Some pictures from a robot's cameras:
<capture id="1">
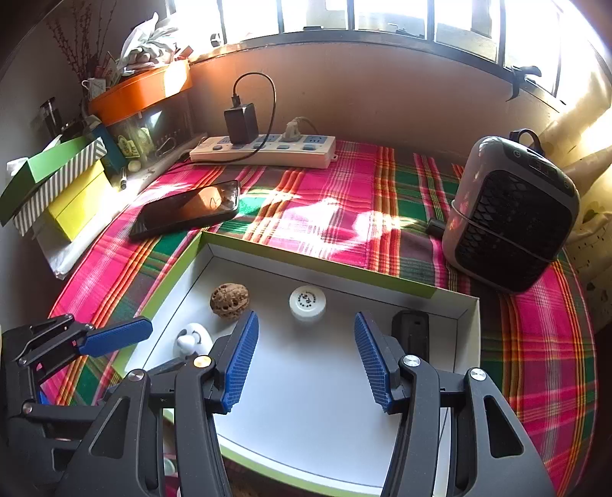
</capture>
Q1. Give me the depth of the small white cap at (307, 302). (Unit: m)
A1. 0.167 m

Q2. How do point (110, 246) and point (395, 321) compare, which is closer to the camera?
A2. point (395, 321)

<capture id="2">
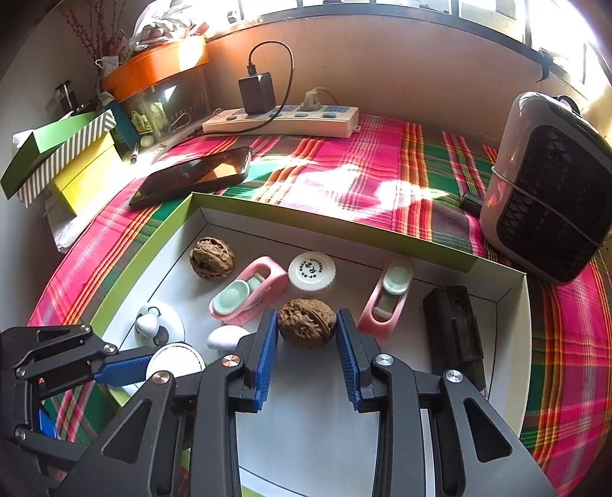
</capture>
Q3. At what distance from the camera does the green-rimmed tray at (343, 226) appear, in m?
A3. 0.132 m

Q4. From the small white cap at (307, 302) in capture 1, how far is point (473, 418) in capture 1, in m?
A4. 0.133 m

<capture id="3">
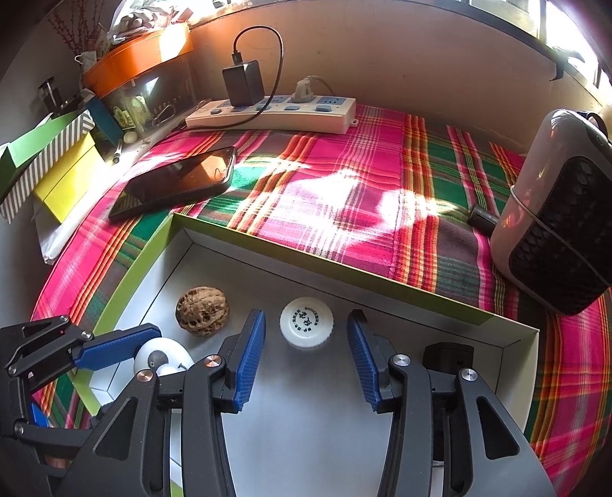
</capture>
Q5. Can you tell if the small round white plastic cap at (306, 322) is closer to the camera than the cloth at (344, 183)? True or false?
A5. true

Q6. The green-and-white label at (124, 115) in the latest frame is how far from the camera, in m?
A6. 0.315 m

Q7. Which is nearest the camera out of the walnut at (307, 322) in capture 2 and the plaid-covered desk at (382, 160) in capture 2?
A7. the walnut

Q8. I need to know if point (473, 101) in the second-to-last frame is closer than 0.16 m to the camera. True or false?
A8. false

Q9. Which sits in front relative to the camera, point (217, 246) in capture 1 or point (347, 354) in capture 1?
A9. point (347, 354) in capture 1

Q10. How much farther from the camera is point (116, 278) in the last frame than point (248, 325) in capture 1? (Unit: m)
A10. 0.062 m

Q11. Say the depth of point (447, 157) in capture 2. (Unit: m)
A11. 0.242 m

